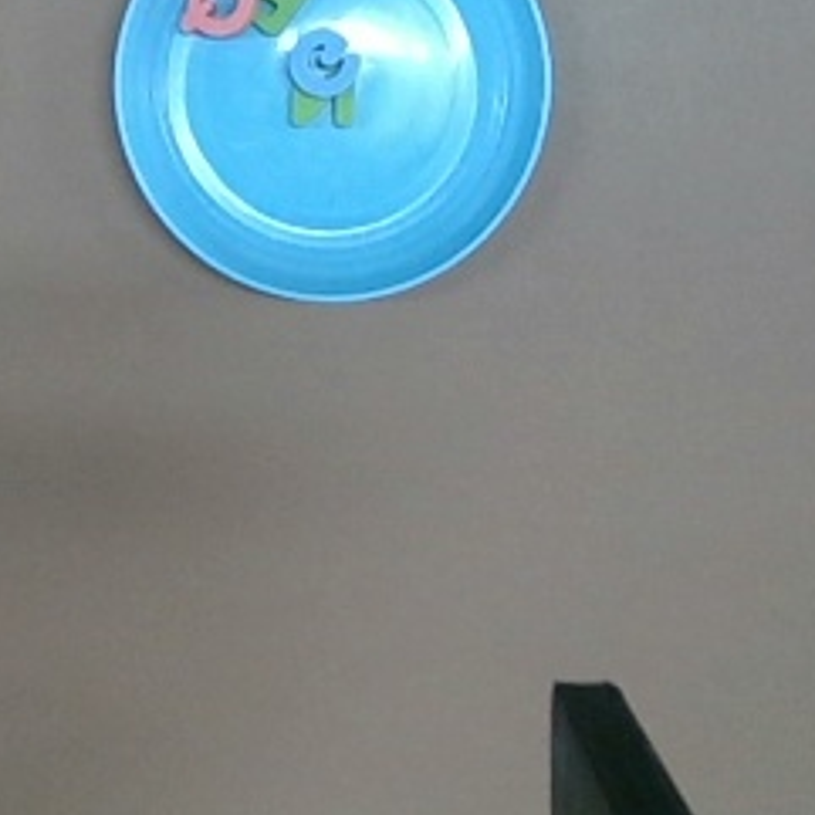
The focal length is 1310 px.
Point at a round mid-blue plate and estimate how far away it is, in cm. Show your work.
Position in the image: (329, 55)
Edges: (116, 82), (549, 82)
Size in the image = 549 - 116 = 433 px
Real size: about 19.7 cm
Distance = focal length * real size / size in the image = 1310 * 19.7 / 433 = 59.6 cm
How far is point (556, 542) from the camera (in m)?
0.631
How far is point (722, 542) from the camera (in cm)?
62.8
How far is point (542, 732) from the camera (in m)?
0.637
